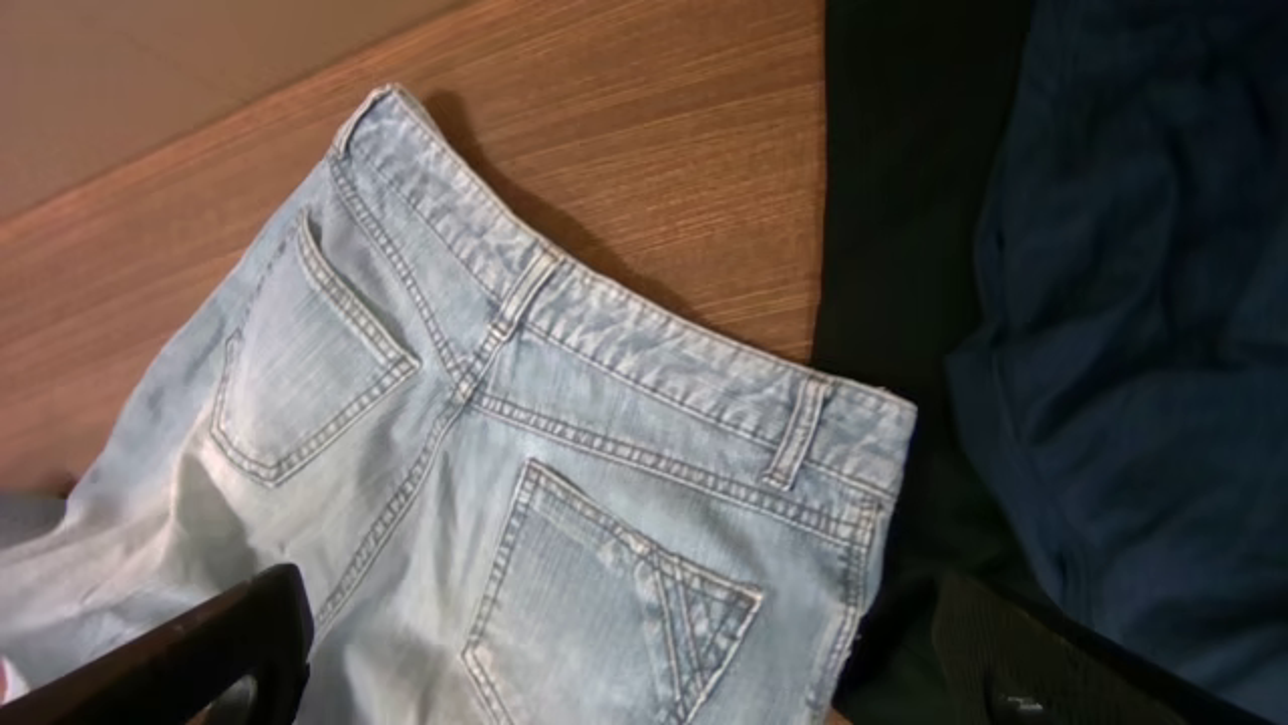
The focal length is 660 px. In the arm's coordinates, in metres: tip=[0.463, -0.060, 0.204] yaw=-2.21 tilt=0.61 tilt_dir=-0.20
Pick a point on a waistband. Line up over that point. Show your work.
Waistband: at (745, 391)
Spot straight below the gripper: (767, 492)
Offset right in the image ≈ -0.009 m
Offset up in the image ≈ 0.044 m
Image right, in the arm's axes = (cos(yaw), sin(yaw)) = (cos(-2.21), sin(-2.21)) = (-0.597, -0.803)
Image up, in the arm's axes = (-sin(yaw), cos(yaw)) = (0.803, -0.597)
Move = offset right · image right + offset up · image up = -0.009 · (-0.597, -0.803) + 0.044 · (0.803, -0.597) = (0.041, -0.019) m
New position = tip + move = (0.463, -0.060) + (0.041, -0.019) = (0.504, -0.079) m
Distance to move = √(0.041² + (-0.019)²) = 0.045 m
Lined up before the move (within 0.02 m)? 0.045 ≥ 0.02, so no
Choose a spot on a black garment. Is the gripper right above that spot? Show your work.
Black garment: at (922, 53)
Spot straight below the gripper: (767, 492)
Offset right in the image ≈ 0.071 m
Offset up in the image ≈ 0.190 m
Image right, in the arm's axes = (cos(yaw), sin(yaw)) = (cos(-2.21), sin(-2.21)) = (-0.597, -0.803)
Image up, in the arm's axes = (-sin(yaw), cos(yaw)) = (0.803, -0.597)
Move = offset right · image right + offset up · image up = 0.071 · (-0.597, -0.803) + 0.190 · (0.803, -0.597) = (0.110, -0.170) m
New position = tip + move = (0.463, -0.060) + (0.110, -0.170) = (0.573, -0.230) m
Distance to move = √(0.110² + (-0.170)²) = 0.202 m
Lined up (within 0.02 m)? 0.202 ≥ 0.02, so no
